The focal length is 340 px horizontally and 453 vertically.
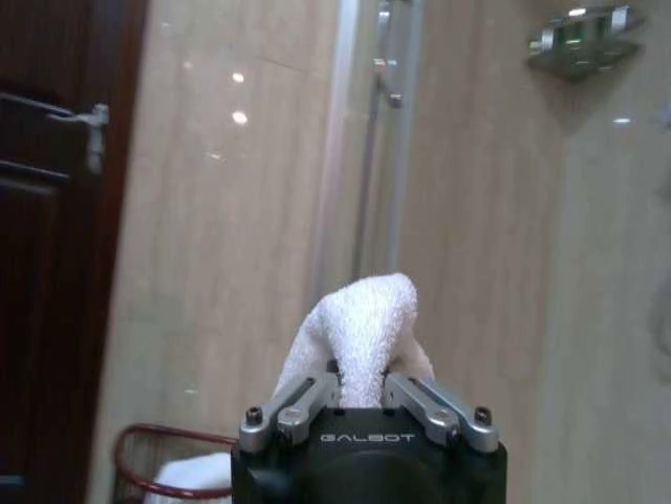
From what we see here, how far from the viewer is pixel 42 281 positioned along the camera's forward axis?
95.0 centimetres

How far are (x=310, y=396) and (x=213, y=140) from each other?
92.2 centimetres

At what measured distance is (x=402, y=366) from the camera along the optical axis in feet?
0.652

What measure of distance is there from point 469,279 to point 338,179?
1.593 ft

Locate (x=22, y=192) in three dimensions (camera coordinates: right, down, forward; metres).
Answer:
(-0.878, -0.135, 0.935)

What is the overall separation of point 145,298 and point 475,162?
1.034 metres

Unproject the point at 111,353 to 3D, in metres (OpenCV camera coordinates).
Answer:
(-0.610, 0.190, 0.902)

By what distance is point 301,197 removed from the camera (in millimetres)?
1007

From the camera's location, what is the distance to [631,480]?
85.6 cm

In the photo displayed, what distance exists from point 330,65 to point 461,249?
592 mm

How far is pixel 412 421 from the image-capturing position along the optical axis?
0.145 meters

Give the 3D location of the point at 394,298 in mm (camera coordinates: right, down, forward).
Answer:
(32, 18, 202)

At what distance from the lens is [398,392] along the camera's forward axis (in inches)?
6.36

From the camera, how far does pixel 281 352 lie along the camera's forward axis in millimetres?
987

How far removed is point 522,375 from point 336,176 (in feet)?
2.575

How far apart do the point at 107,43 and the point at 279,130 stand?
0.531 m

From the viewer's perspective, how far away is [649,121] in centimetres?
94.6

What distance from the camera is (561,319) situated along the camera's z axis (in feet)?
3.602
